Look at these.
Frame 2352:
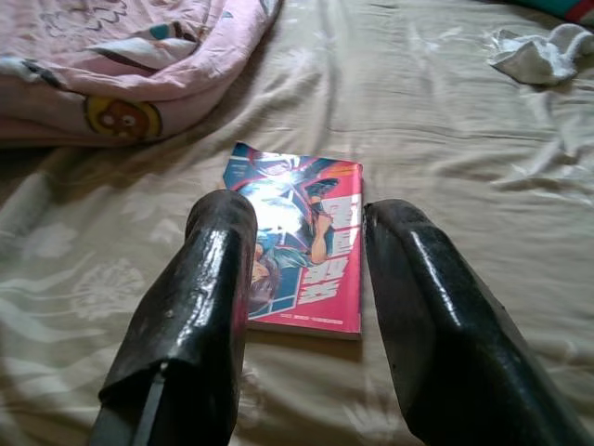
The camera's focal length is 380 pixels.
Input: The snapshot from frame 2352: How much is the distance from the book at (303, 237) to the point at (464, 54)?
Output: ~514 millimetres
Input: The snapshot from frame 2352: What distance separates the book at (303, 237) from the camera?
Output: ~342 millimetres
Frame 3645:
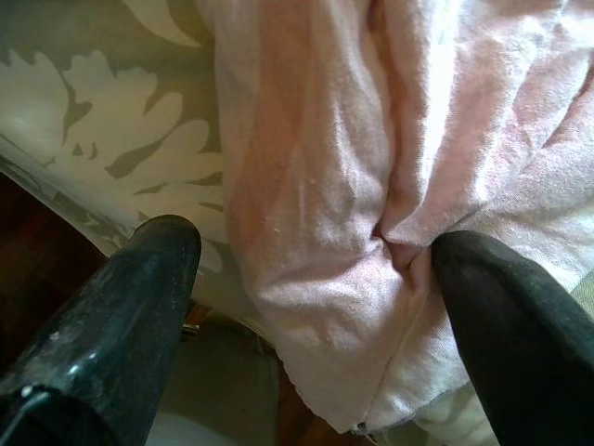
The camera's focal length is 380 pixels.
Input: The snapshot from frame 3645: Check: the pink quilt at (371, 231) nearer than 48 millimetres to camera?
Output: Nope
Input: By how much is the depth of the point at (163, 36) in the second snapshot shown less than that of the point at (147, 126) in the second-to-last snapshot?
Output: 307 millimetres
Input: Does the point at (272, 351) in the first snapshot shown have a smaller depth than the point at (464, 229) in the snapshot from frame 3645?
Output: Nope
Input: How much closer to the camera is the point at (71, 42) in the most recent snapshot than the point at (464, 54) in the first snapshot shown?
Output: 533 millimetres
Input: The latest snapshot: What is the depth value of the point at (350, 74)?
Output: ~64 millimetres
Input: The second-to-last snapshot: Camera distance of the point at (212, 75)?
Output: ~447 millimetres
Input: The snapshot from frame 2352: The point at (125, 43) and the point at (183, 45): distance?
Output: ~76 millimetres
